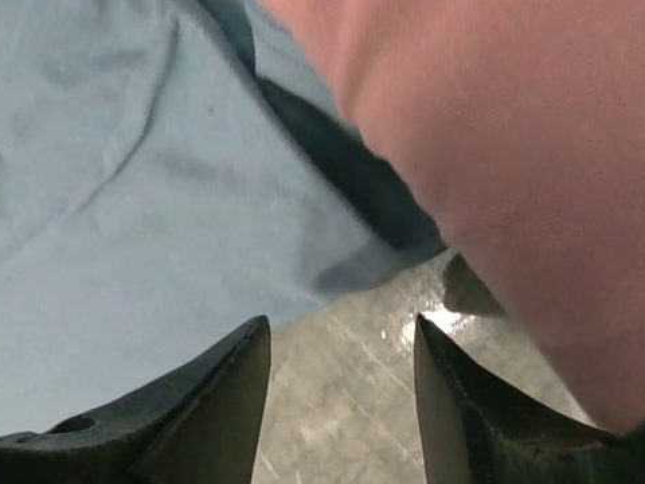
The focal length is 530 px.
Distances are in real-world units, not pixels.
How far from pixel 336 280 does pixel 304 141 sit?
43 mm

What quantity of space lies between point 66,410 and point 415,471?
21.9 cm

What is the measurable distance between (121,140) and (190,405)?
0.13 m

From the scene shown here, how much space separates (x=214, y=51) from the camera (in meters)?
0.15

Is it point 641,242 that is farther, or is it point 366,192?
point 366,192

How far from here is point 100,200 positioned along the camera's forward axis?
211 millimetres

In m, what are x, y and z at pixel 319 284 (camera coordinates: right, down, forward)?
(-0.001, 0.014, 0.170)

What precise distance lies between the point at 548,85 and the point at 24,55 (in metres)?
0.19

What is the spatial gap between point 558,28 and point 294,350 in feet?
0.48

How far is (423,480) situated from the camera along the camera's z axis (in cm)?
18.7

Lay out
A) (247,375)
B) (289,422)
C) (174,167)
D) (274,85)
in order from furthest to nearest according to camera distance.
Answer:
(289,422) > (174,167) > (274,85) > (247,375)

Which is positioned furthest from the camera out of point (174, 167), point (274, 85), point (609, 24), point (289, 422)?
point (289, 422)

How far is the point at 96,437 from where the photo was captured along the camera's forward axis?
70mm

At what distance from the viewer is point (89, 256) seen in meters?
0.23

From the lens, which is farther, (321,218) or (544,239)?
(321,218)

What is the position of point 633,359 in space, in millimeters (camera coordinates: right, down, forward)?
(47, 18, 75)

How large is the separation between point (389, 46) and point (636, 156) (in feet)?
0.12

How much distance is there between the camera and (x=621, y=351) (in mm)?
76

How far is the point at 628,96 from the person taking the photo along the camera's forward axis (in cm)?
6.5

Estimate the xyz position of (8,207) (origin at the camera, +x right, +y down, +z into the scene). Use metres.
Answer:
(-0.140, -0.015, 0.246)

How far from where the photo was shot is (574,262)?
7.5 cm

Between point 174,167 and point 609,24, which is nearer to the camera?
point 609,24

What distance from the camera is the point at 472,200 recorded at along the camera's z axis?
3.17 inches
